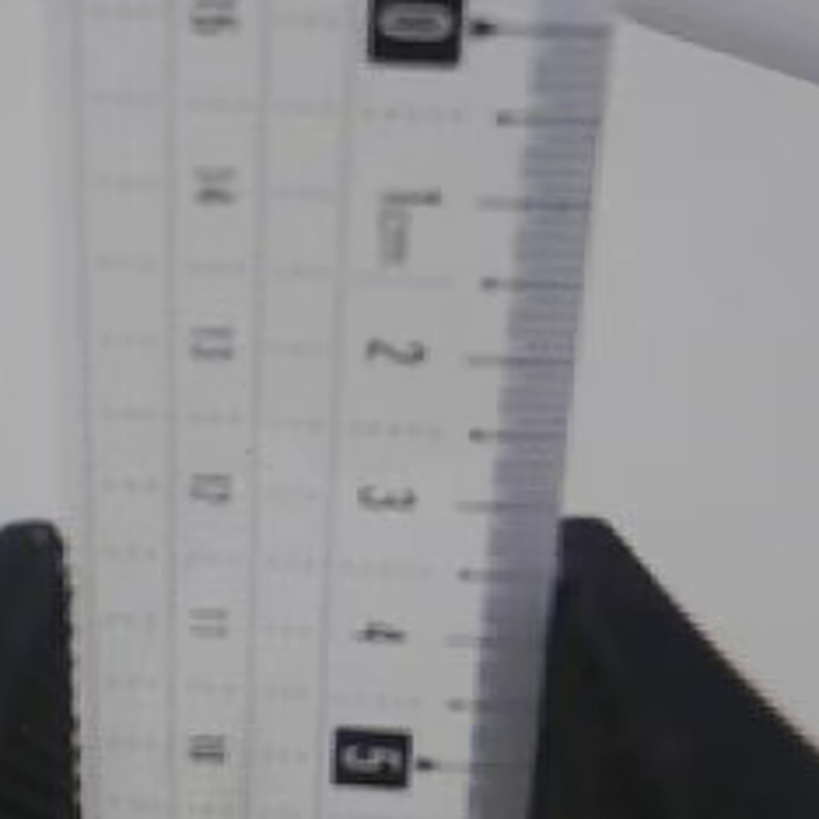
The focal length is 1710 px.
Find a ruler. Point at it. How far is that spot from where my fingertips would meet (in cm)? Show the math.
Where the fingertips would meet: pixel (290, 571), depth ≈ 12.1 cm
Ruler: pixel (337, 127), depth ≈ 9.1 cm
Forward = object depth - fingertip depth = 9.1 - 12.1 = -3.0 cm
Right of the fingertips ≈ 0.3 cm
Down from the fingertips ≈ -3.0 cm
Total distance = √(forward² + right² + down²) = √((-3.0)² + 0.3² + (-3.0)²) = 4.3 cm
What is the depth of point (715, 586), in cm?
51.2
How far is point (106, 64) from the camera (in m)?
0.092
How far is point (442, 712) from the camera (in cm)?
10.8
